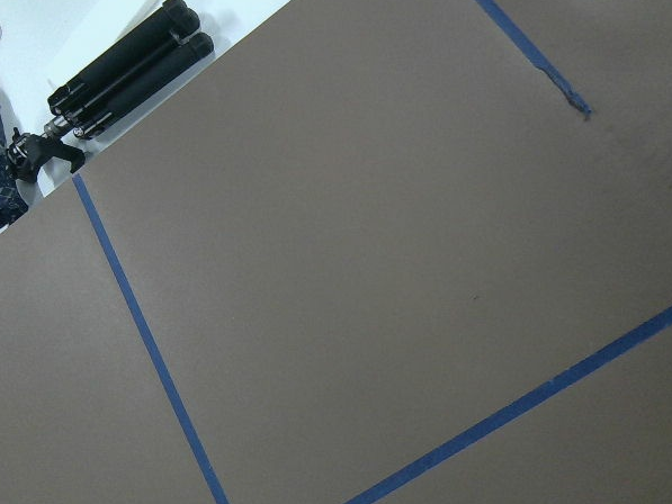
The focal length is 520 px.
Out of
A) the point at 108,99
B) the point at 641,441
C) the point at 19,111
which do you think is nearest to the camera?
the point at 641,441

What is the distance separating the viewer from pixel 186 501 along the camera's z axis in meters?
0.43

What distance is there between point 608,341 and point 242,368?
0.918ft

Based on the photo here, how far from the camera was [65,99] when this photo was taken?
0.61 m

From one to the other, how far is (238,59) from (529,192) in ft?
0.96

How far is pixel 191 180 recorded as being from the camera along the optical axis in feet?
1.60

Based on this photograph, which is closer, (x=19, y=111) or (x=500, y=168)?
(x=500, y=168)

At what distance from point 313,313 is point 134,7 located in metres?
0.47

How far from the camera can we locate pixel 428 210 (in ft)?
1.35

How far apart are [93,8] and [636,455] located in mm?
754

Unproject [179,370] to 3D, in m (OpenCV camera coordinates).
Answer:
(-0.136, 0.103, 0.456)

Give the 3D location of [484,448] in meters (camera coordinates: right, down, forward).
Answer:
(0.105, 0.140, 0.369)

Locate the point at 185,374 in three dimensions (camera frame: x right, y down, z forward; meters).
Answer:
(-0.130, 0.106, 0.454)

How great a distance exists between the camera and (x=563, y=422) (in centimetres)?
35.6

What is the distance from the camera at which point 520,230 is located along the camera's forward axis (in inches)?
15.28

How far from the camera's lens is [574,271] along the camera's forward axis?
0.37 metres

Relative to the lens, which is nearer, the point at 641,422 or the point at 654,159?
the point at 641,422

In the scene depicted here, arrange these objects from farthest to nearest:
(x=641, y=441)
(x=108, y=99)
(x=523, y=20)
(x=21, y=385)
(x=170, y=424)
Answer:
(x=108, y=99) → (x=21, y=385) → (x=170, y=424) → (x=523, y=20) → (x=641, y=441)

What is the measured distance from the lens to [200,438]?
438 millimetres

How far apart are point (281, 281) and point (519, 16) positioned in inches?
11.35

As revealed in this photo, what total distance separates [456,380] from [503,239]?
0.11 meters

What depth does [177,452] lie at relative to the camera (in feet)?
1.45

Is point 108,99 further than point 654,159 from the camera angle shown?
Yes
